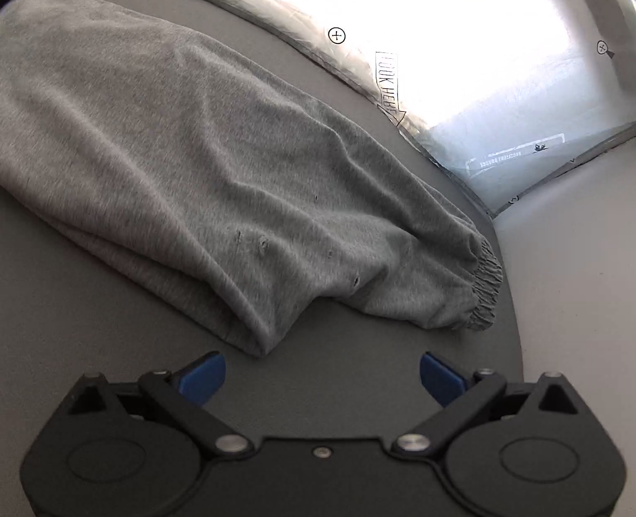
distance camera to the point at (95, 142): 15.0 centimeters
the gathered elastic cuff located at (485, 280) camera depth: 33.7 centimeters
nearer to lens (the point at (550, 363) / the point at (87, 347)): the point at (87, 347)
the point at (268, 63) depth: 33.4 centimeters
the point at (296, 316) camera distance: 20.2 centimeters
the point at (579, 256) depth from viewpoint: 44.0 centimeters
